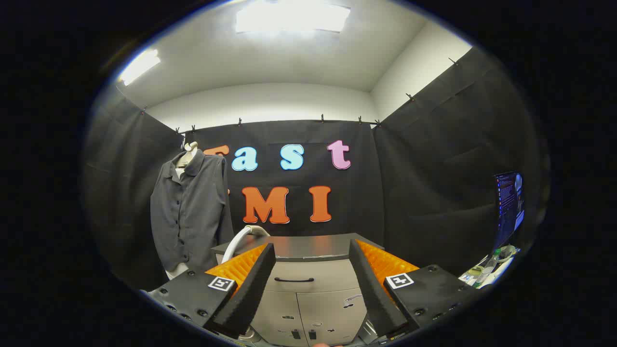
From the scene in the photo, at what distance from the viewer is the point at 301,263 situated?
1.358 ft

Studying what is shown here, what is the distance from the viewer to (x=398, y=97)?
1540mm

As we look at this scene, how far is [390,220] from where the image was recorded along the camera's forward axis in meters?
1.251

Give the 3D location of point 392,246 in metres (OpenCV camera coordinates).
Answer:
(0.696, 0.672, 1.160)

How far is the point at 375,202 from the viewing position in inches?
51.86

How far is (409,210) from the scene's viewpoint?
1055mm

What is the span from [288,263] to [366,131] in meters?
1.510

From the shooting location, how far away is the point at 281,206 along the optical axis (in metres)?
1.242

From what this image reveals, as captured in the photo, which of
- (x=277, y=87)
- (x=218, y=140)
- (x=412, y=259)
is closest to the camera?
(x=412, y=259)

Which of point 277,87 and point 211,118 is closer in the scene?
point 211,118

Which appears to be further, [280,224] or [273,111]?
[273,111]

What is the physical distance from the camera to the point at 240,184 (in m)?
1.238

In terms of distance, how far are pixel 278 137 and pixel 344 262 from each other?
1.298 metres

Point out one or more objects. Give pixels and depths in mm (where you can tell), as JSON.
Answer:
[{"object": "hanging shirt", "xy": [190, 207], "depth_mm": 491}, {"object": "steamer hose", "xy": [237, 238]}]

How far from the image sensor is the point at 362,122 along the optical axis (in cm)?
152.1

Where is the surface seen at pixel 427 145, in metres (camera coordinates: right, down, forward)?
(0.811, -0.284, 0.893)

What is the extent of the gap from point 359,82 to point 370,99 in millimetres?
376

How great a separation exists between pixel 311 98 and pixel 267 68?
889mm
